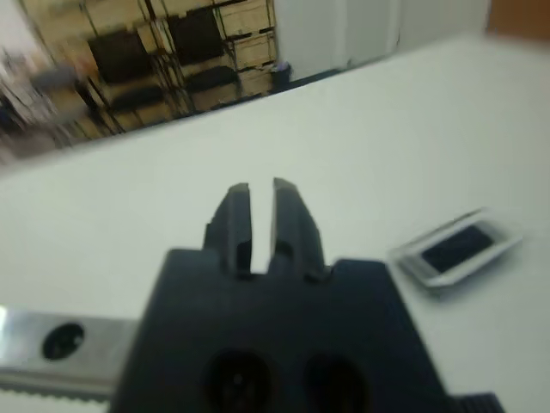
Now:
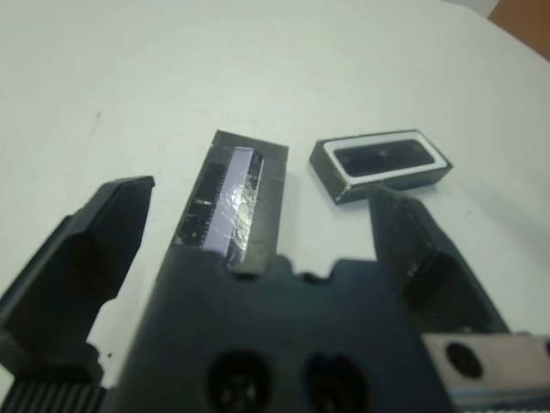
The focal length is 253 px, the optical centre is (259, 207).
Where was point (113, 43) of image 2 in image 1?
[209, 203]
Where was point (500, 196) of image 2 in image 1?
out of view
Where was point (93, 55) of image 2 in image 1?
[200, 219]
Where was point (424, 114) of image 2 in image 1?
[474, 182]
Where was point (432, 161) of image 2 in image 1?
[505, 238]
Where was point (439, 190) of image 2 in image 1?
[521, 259]
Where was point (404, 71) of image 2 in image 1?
[437, 145]
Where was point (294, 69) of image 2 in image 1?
[344, 178]
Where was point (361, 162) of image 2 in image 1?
[444, 260]
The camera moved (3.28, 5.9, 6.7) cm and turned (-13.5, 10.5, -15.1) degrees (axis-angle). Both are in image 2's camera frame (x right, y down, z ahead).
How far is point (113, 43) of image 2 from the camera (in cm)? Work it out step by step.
In image 1: (209, 203)
Lens distortion: small
Without the rotation = (209, 203) rotated by (13.5, -10.5, 15.1) degrees = (167, 120)
Parallax in y = 120 - 43 = 77 px
Pixels from centre = 120 - 207 = -87 px
Depth = (focal length · move down - pixels from centre · move ahead) / parallax = (253 · 5.9 - (-87) · 6.7) / 77 = (1492.7 - (-582.9)) / 77 = 2075.6 / 77 = 27.0 cm
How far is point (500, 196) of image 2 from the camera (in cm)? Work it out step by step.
In image 1: out of view, so can't triangulate
Depth by eye ≈ 22.2 cm
